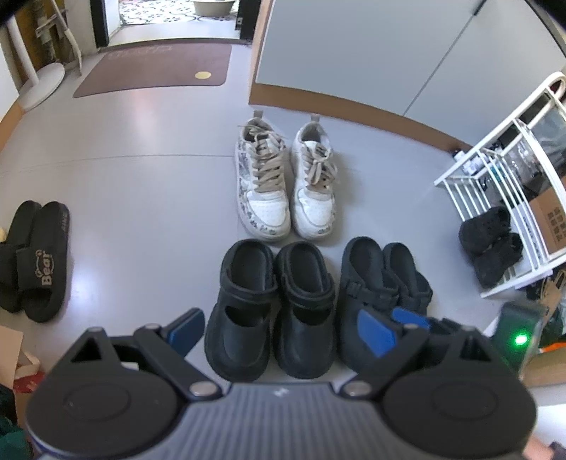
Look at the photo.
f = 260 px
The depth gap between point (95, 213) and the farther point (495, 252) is 9.2 centimeters.
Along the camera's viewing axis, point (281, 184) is 53.0 centimeters out.
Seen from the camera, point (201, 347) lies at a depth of 44.6 centimeters.
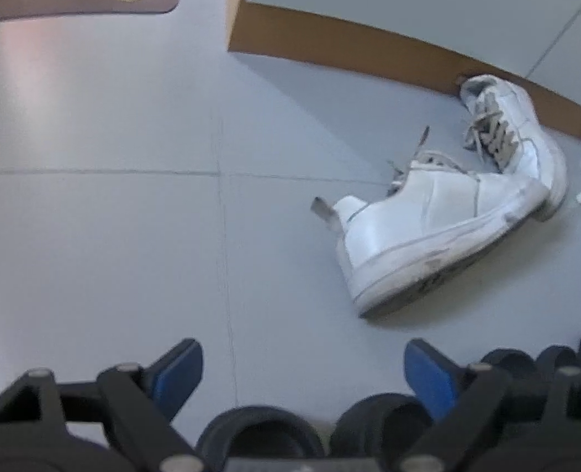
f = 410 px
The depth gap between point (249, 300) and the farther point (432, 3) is 10.6 centimeters.
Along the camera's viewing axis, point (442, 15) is 48.5 centimeters out.
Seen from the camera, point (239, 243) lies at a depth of 38.6 centimeters.
